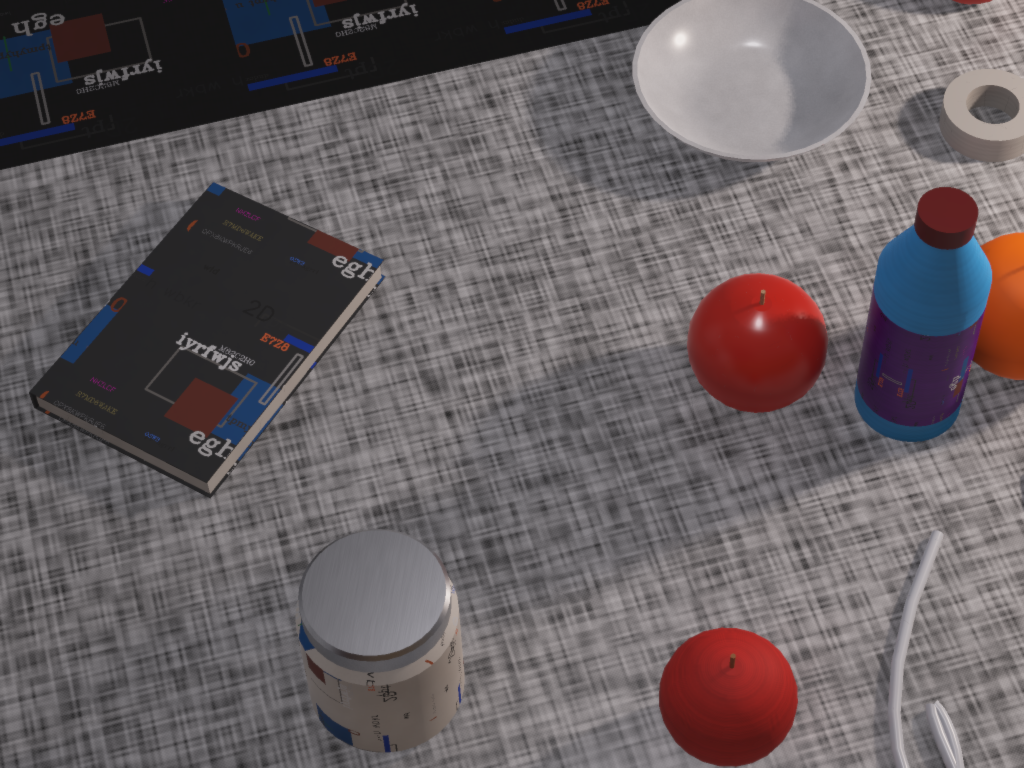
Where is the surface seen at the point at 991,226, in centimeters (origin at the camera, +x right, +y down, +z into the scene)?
(28.2, -9.3, 128.5)

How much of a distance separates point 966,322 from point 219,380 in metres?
0.41

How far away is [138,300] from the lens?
1.25 metres

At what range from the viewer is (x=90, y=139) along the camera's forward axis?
2523 millimetres

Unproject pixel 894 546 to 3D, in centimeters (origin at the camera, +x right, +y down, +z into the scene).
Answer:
(20.3, 8.6, 115.9)

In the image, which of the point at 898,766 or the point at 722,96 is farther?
the point at 722,96

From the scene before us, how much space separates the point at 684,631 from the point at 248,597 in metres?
0.23

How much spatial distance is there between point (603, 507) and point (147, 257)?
12.15 inches

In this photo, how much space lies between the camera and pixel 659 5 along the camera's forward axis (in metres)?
2.63

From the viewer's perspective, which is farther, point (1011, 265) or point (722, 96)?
point (722, 96)

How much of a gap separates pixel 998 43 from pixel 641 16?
4.188ft

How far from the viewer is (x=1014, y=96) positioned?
4.334 ft

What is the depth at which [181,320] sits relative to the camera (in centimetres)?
123.7

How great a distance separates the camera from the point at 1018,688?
3.636ft

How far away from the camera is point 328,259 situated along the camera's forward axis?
1.26m

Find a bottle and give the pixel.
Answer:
(924,321)

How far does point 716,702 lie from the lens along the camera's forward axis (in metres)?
1.04

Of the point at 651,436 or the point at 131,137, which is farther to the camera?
the point at 131,137

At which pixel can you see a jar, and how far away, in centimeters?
(380, 640), 102.3 centimeters
